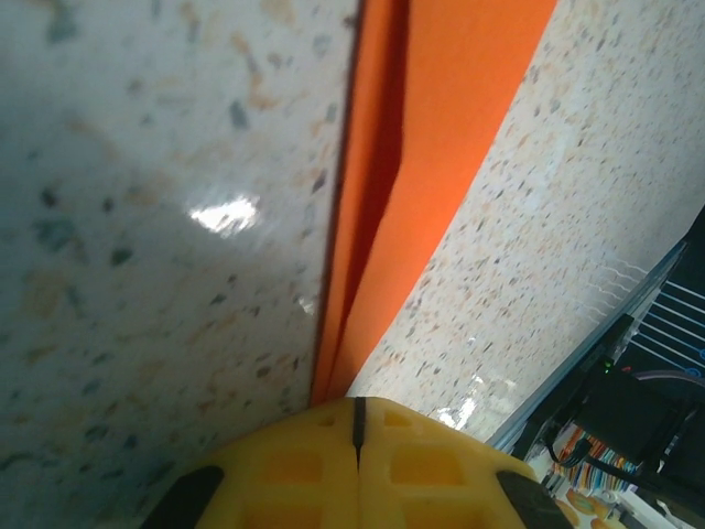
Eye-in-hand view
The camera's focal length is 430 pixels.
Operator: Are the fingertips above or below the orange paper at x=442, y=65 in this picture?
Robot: below
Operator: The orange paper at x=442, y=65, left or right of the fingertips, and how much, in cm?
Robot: 1.2 centimeters right
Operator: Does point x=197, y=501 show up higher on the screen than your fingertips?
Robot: no
